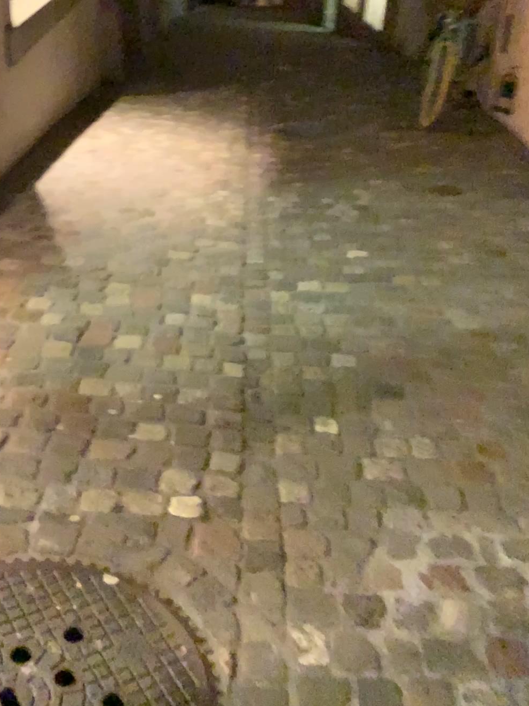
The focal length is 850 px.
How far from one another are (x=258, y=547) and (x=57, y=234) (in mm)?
2058

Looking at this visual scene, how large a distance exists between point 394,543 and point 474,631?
0.29m

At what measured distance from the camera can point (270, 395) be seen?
2.53 m

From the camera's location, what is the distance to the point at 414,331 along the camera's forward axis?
2.99m

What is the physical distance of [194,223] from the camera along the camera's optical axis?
393 centimetres

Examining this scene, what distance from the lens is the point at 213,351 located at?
2756mm

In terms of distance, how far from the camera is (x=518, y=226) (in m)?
4.19

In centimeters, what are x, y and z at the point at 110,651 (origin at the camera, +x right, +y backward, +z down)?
(-29, -162, 55)

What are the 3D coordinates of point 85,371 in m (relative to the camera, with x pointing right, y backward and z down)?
(-0.53, -2.53, 0.05)

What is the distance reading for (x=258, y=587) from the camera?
181 cm

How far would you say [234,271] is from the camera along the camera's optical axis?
3.42 metres

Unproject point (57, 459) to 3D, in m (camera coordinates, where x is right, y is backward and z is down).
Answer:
(-0.51, -2.13, 0.26)

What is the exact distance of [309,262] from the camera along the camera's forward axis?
3.57 m

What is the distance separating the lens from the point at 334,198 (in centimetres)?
448

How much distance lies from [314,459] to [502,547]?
1.72ft

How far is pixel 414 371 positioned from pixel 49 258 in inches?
58.6
